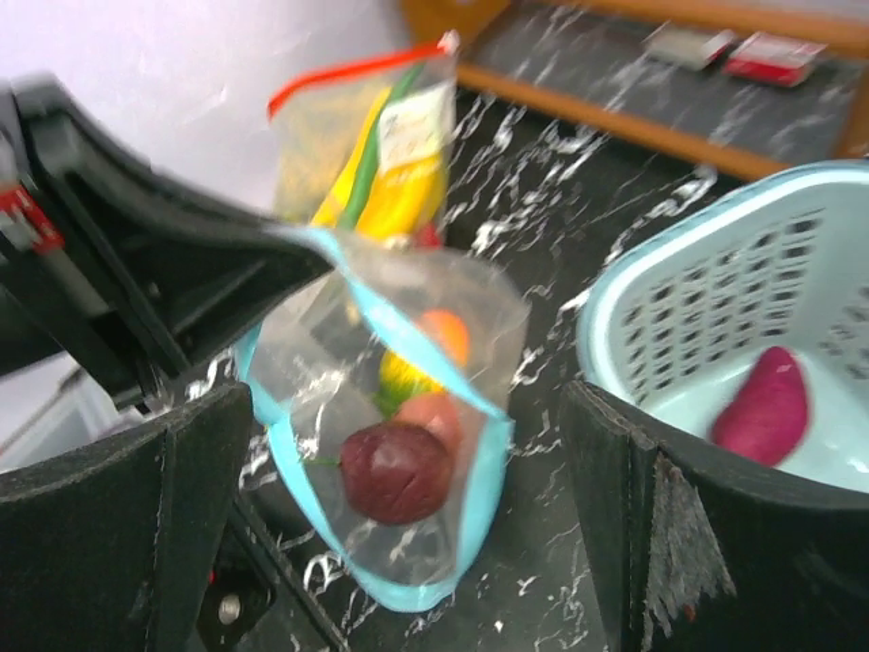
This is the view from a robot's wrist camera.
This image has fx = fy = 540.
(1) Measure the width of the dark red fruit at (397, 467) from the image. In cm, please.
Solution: 5.7 centimeters wide.
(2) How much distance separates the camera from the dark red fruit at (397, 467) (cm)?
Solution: Estimated at 26.9 centimeters.
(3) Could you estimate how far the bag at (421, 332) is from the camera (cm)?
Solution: About 21.3 centimeters from the camera.
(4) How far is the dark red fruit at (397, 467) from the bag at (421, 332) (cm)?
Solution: Best guess: 9.0 centimeters.
